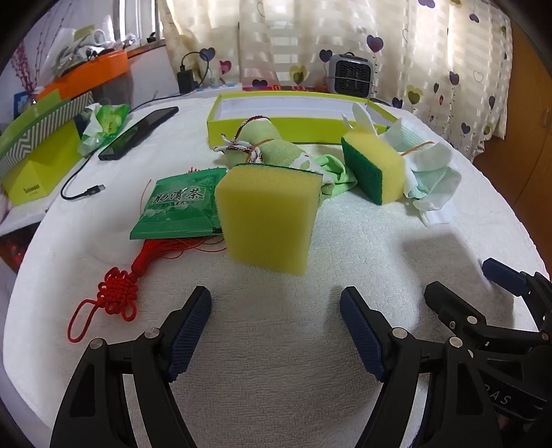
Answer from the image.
The camera's distance to the spot at (146,254) comes out to 124 millimetres.
Weighing the spot at (313,95) against the spot at (334,204) for camera distance, the nearer is the spot at (334,204).
Of the spot at (214,66) and the spot at (219,338), the camera is closer to the spot at (219,338).
